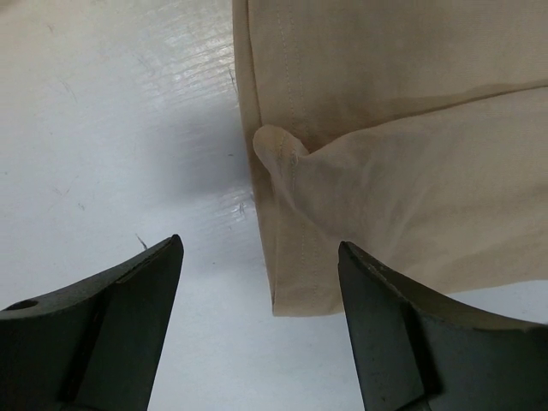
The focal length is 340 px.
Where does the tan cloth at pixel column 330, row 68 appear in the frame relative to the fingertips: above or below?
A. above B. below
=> A
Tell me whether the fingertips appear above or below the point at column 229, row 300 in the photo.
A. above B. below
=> A
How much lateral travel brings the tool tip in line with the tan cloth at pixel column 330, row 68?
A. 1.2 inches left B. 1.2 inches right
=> B
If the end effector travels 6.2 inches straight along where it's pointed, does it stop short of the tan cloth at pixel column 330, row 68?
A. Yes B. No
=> B
